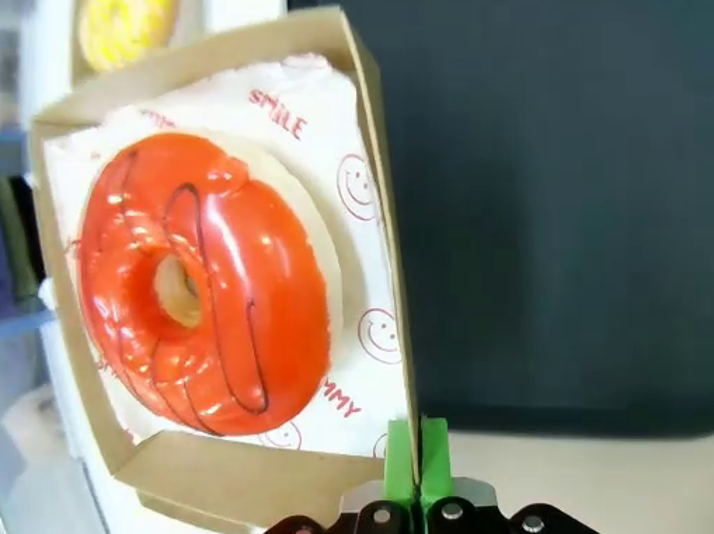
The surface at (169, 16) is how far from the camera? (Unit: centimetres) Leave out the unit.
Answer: 30.5
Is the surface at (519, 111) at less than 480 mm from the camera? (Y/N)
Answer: Y
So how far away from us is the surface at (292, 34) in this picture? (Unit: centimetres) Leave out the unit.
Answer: 11.5
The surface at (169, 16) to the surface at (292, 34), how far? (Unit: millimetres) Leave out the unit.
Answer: 250
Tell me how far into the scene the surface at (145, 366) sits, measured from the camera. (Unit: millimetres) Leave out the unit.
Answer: 131
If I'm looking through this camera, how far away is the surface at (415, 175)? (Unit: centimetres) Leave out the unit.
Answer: 27.1
